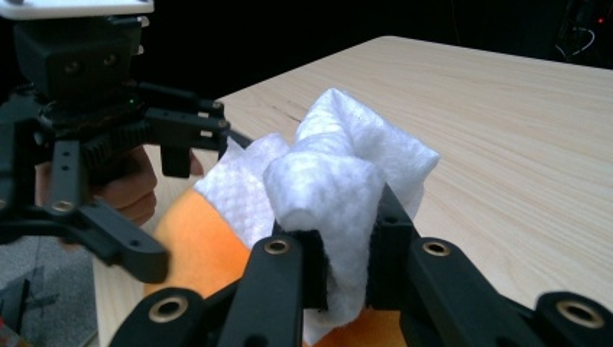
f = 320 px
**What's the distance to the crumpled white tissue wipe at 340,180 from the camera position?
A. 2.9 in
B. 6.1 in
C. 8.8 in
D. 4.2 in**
A.

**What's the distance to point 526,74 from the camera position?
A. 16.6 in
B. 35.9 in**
A.

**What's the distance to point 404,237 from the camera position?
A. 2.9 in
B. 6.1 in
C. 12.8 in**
A.

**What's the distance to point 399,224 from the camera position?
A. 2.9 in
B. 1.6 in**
A.

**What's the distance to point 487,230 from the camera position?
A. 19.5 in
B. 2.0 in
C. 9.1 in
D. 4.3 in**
C.

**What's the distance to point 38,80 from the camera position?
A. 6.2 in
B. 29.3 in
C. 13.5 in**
A.

